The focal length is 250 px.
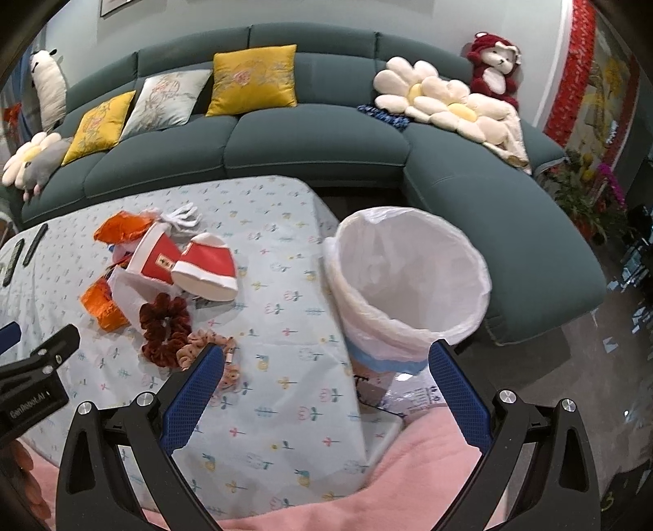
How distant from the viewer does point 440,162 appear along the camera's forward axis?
0.755 metres

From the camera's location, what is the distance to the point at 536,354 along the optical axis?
76.2cm

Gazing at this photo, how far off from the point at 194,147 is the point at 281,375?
876mm

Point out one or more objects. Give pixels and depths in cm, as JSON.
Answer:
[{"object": "bin", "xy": [412, 286], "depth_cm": 51.4}]

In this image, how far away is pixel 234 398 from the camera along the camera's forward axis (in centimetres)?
23.7

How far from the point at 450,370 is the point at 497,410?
0.094ft

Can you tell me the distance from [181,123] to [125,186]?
1.225 ft

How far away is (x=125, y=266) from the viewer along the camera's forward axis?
0.923 ft

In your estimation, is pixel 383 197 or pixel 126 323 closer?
pixel 126 323

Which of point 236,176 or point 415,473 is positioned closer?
point 415,473

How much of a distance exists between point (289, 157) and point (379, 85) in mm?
766

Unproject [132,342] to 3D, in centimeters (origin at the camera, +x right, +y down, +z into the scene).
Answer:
(-26.0, 9.0, 25.4)

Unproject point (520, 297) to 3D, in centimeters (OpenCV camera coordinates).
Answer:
(44.5, 5.2, 46.2)

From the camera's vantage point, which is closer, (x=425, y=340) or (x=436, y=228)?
(x=425, y=340)

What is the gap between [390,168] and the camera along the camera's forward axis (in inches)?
35.19

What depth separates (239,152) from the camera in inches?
30.42

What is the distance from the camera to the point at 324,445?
0.702ft

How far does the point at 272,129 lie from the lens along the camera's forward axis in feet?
2.675
